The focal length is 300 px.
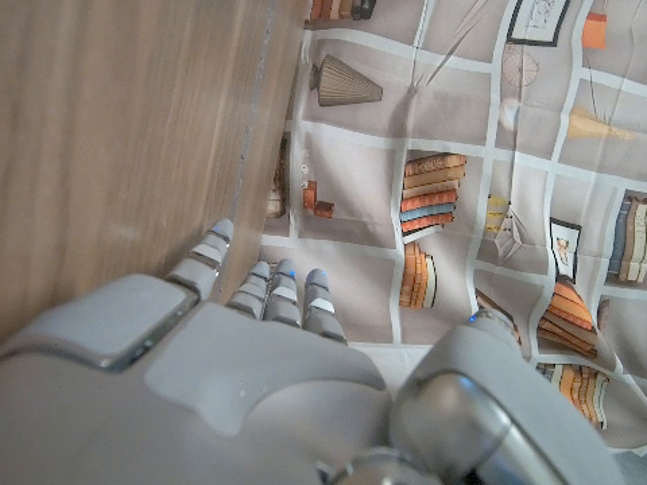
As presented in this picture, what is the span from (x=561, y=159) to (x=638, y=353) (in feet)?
1.363

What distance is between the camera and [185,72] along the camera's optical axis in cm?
13.4

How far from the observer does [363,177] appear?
552mm

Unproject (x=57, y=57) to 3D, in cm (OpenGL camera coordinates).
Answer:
(-6.2, 4.0, -6.9)

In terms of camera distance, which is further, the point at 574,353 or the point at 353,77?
the point at 574,353

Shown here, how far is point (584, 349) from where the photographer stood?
1.991 feet

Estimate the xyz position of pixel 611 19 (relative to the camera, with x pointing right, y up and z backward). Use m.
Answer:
(0.525, 0.376, -0.581)

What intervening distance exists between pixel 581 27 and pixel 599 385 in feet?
2.132

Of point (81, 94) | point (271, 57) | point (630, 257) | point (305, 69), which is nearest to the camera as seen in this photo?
point (81, 94)

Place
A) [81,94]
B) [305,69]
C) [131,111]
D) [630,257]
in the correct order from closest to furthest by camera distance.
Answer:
1. [81,94]
2. [131,111]
3. [305,69]
4. [630,257]

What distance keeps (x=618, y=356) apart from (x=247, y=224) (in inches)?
31.33

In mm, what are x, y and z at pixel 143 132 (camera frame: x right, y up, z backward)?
(-66, 37, -110)

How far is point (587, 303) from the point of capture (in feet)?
2.052

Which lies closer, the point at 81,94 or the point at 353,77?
the point at 81,94

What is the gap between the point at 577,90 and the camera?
1.872ft

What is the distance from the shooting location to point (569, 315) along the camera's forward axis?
577 mm

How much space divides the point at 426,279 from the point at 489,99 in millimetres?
321

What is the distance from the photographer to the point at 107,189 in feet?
0.311

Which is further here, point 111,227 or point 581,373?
point 581,373

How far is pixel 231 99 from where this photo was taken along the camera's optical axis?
0.203 meters

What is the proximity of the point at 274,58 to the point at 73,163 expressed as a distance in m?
0.292

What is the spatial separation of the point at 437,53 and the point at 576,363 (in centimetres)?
63.4

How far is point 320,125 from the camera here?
0.536 m
